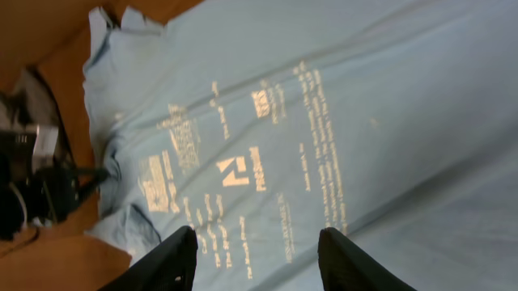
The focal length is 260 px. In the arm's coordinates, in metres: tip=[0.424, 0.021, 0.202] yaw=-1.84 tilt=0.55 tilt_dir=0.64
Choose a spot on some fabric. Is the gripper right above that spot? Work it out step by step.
Fabric: pixel (297, 117)
Going straight down, the gripper lands at: (343, 159)
Offset right in the image ≈ -0.052 m
Offset up in the image ≈ 0.044 m
Image right, in the arm's axes = (cos(yaw), sin(yaw)) = (cos(-1.84), sin(-1.84)) = (-0.266, -0.964)
Image up, in the arm's axes = (-sin(yaw), cos(yaw)) = (0.964, -0.266)
Move = offset right × image right + offset up × image up = -0.052 × (-0.266, -0.964) + 0.044 × (0.964, -0.266) = (0.056, 0.038) m
New position = tip + move = (0.424, 0.021) + (0.056, 0.038) = (0.480, 0.059) m
Length of the move = √(0.056² + 0.038²) = 0.068 m
Lined up (within 0.02 m)? 0.068 ≥ 0.02, so no
